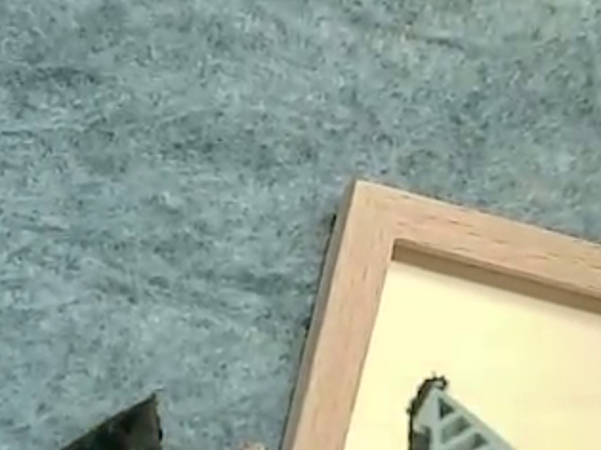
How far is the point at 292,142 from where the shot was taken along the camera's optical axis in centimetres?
17.7

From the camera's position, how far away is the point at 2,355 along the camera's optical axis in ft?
0.525

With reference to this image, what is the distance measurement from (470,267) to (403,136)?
0.099 ft

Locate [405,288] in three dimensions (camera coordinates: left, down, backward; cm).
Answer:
(-2.1, 1.3, -17.7)

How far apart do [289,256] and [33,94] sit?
0.196 ft

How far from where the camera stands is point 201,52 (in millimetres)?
174

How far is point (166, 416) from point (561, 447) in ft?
0.270

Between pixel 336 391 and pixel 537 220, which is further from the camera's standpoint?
pixel 537 220

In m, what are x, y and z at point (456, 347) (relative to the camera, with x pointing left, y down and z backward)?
(-0.032, 0.025, -0.179)

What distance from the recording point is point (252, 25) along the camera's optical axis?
177mm

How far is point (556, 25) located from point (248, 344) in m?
0.092

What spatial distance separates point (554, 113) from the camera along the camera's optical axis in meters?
0.190

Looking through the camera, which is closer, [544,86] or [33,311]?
[33,311]

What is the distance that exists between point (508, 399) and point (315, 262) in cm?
4.9

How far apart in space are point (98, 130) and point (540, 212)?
9.4 cm

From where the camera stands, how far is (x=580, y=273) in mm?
180

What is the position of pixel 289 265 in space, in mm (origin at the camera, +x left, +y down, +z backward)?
(2, 8, -175)

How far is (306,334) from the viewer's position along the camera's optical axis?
17.5 cm

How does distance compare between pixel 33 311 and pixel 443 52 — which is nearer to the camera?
pixel 33 311

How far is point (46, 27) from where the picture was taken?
0.550ft

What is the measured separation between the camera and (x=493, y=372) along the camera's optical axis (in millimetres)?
180
